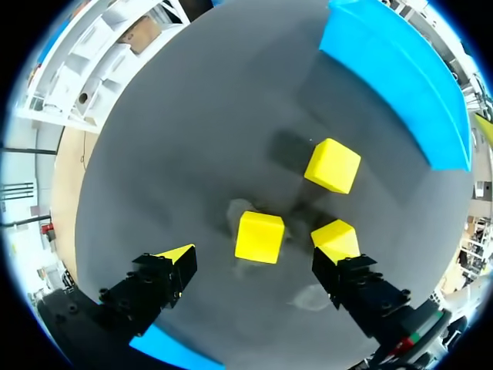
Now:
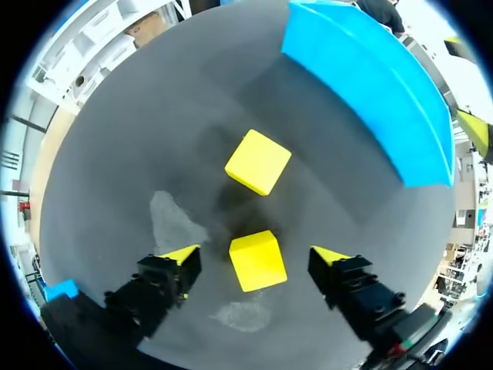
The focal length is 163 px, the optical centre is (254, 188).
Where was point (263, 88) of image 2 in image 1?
[314, 89]
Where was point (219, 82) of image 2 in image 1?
[272, 84]
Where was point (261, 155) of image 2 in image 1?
[340, 161]
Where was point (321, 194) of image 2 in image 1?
[374, 184]
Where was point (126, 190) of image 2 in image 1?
[194, 203]
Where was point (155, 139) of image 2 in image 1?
[218, 148]
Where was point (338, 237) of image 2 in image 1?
[386, 218]
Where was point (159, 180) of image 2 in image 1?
[234, 189]
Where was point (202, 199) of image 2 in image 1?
[281, 201]
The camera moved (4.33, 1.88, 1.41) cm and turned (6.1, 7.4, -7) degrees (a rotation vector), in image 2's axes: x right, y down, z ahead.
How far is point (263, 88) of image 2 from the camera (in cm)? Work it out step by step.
In image 1: (314, 89)
Lens distortion: too large to triangulate
Depth ≈ 13.1 cm
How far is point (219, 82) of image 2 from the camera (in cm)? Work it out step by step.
In image 1: (272, 84)
Lens distortion: too large to triangulate
Depth ≈ 12.9 cm
